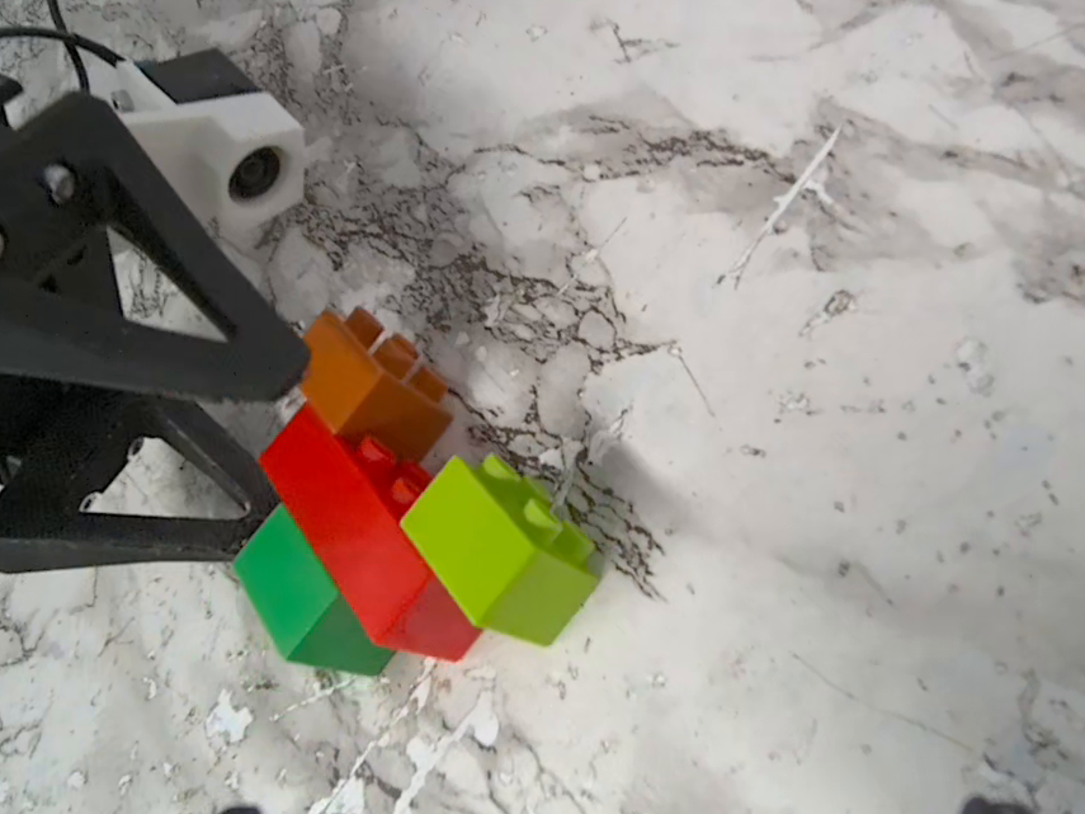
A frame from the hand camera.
Could you tell me the width of the lime green brick @ (509, 558)?
=> Approximately 3 cm.
What's the real length of the lime green brick @ (509, 558), longest dimension?
=> Approximately 4 cm.
